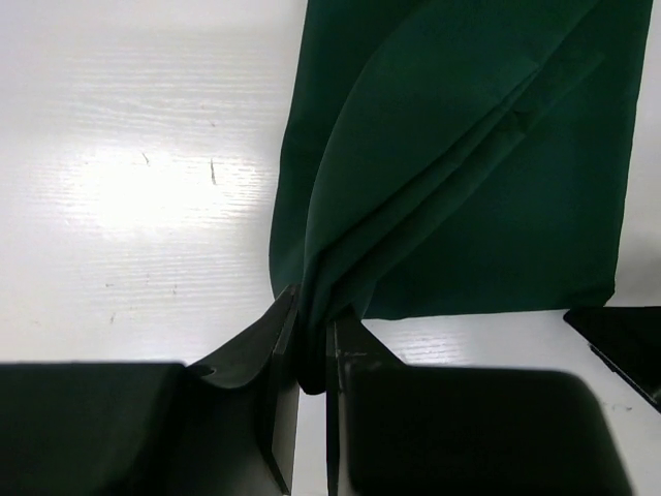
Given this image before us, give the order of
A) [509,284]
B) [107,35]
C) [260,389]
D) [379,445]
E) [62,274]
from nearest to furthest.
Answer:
[379,445]
[260,389]
[107,35]
[62,274]
[509,284]

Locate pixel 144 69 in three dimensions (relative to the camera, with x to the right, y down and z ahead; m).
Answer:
(-0.125, -0.122, 0.270)

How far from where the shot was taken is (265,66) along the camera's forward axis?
27.9cm

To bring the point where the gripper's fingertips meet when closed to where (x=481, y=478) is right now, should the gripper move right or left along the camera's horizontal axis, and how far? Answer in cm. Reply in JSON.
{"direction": "right", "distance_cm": 1.7}

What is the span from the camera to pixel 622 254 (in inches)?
13.35

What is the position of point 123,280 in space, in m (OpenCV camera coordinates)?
(-0.151, 0.021, 0.295)

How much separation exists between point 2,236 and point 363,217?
10.33 inches

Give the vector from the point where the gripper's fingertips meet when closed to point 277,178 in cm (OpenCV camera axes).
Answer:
(-3.2, -7.0, 14.4)

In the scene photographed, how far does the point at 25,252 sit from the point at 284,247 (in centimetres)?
18.3

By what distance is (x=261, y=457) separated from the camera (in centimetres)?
7.2

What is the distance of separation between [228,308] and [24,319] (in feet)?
0.481

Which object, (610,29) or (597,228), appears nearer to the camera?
(610,29)

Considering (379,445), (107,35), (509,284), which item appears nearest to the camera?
(379,445)

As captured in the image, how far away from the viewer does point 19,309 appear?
0.290m

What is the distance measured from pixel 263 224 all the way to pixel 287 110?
8.3 cm

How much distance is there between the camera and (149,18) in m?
0.265

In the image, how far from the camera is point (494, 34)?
261mm

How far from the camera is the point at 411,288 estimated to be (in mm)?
308

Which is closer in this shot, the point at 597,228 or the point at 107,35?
the point at 107,35

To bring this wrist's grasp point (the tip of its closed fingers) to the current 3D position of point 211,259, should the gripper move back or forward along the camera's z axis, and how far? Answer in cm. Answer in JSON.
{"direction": "forward", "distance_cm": 15.0}

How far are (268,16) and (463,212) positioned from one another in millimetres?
194

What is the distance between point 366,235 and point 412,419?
149 millimetres

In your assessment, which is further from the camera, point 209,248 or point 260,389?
point 209,248

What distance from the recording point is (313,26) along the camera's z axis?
10.39 inches

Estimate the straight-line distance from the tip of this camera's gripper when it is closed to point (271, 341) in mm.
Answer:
56

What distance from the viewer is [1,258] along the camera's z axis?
0.926 feet

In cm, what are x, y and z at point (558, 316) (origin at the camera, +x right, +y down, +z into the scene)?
(19.4, 5.5, 34.3)
